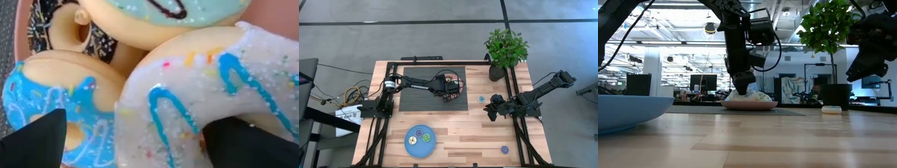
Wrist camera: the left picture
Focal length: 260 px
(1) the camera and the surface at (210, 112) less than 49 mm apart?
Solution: no
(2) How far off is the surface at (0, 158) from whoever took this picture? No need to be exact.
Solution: 60 mm
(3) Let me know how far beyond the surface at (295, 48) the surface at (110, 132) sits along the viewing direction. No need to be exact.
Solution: 26 mm
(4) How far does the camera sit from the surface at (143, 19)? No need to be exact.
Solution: 93 mm
